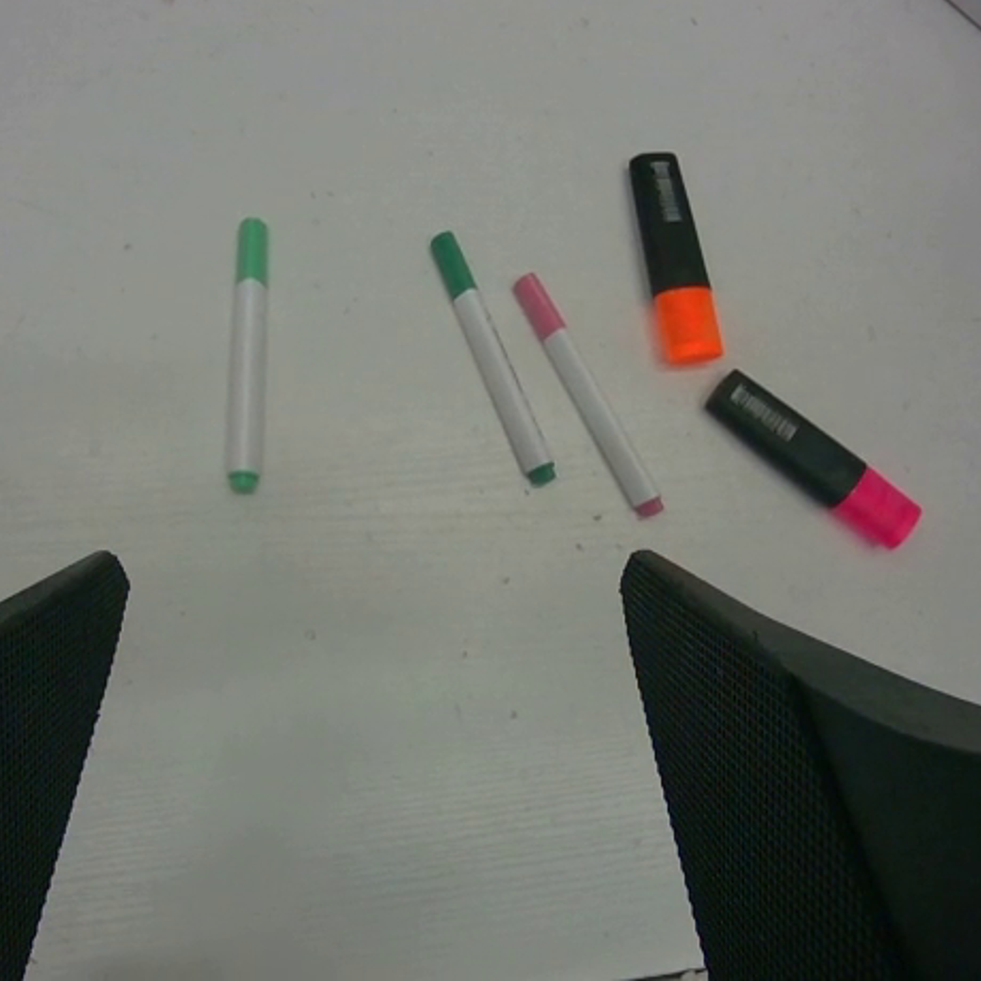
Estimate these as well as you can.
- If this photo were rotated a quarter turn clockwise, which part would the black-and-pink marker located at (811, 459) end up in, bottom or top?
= bottom
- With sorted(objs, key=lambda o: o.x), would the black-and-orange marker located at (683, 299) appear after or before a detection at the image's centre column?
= after
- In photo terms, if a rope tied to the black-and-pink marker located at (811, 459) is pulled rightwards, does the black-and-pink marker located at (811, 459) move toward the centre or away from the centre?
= away from the centre
